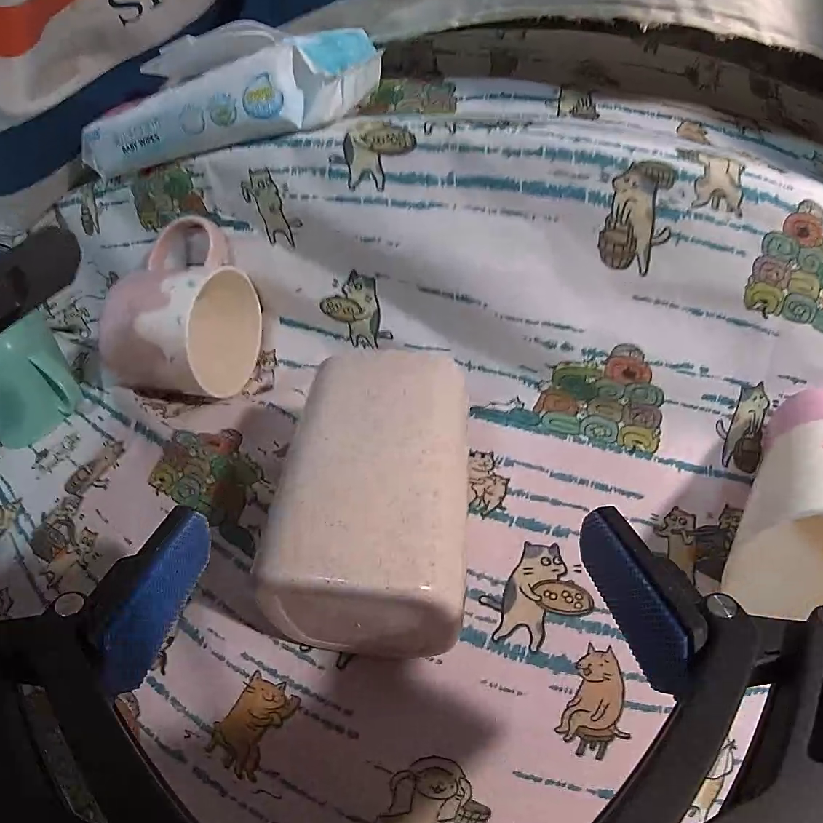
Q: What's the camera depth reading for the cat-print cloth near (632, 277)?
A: about 0.189 m
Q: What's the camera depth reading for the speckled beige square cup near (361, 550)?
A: about 0.118 m
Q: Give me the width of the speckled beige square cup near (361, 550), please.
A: about 0.059 m
